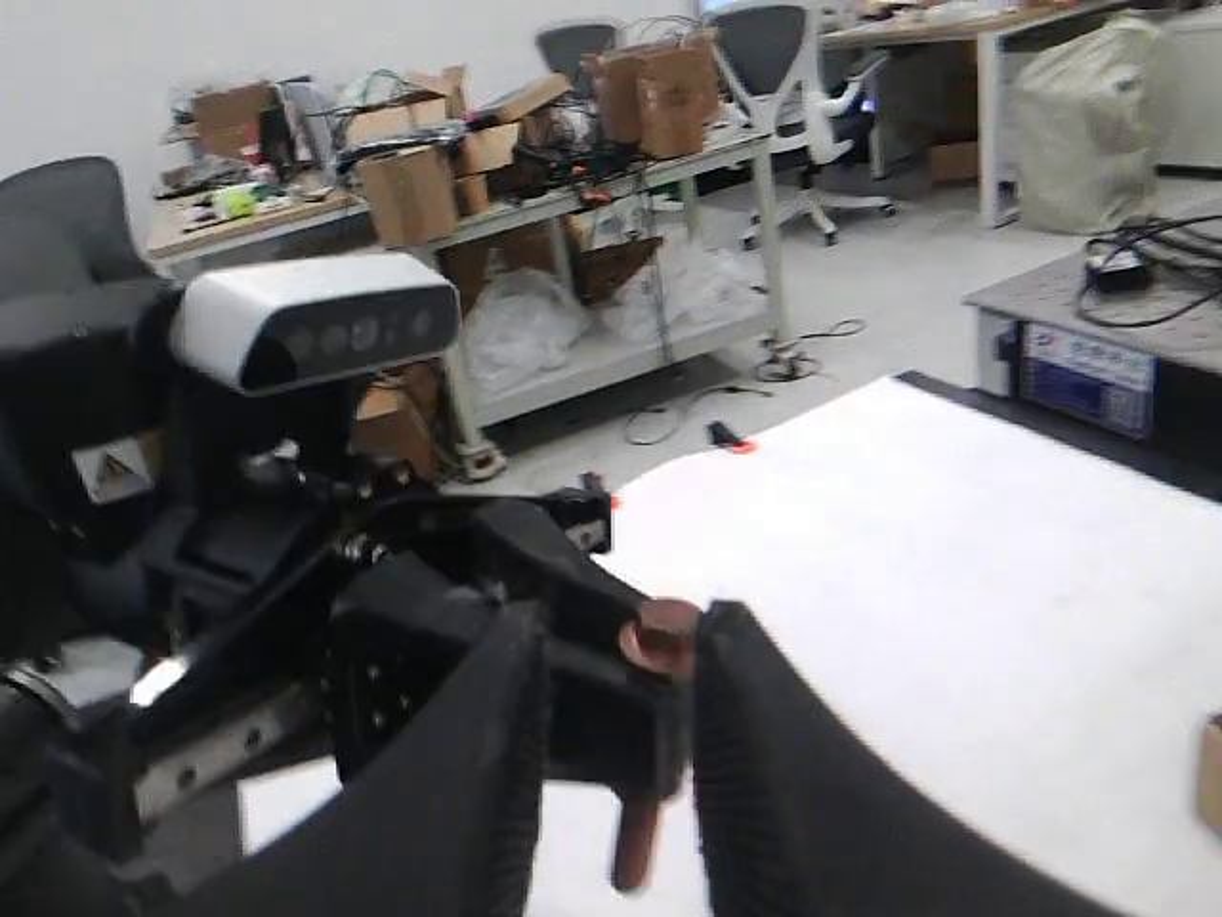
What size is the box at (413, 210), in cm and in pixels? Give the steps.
Real size ≈ 20.3 cm
Opposite edges: (400, 153), (421, 243)
Size in pixels = √((421 - 400)² + (243 - 153)²) = 92 px
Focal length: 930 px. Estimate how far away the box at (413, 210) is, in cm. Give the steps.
Distance from the camera = focal length · real size / size in pixels = 930 · 20.3 / 92 = 205.2 cm
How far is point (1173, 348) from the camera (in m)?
0.681
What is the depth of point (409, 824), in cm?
7.4
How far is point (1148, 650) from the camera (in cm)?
50.0
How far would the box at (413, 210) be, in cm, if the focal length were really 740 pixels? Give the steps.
Distance from the camera = focal length · real size / size in pixels = 740 · 20.3 / 92 = 163.3 cm
